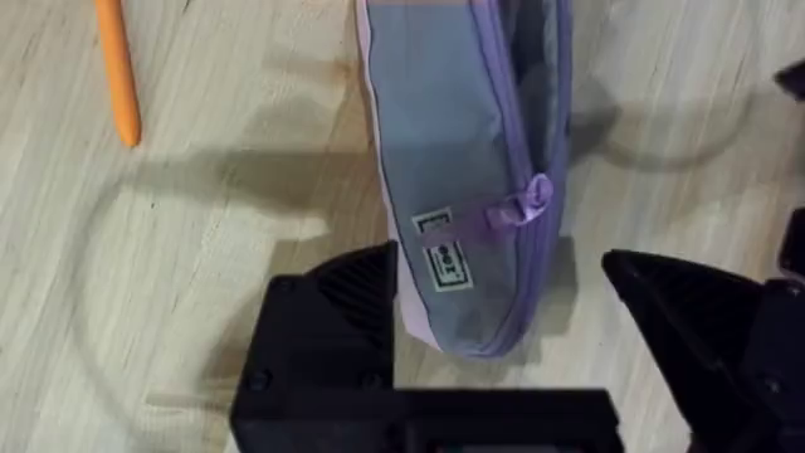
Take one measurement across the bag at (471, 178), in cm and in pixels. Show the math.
Actual size ≈ 8.8 cm
Endpoints: (381, 178), (565, 178)
Size in pixels = 565 - 381 = 184 px
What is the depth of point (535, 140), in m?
0.186
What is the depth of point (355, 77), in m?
0.264
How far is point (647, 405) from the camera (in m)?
0.299
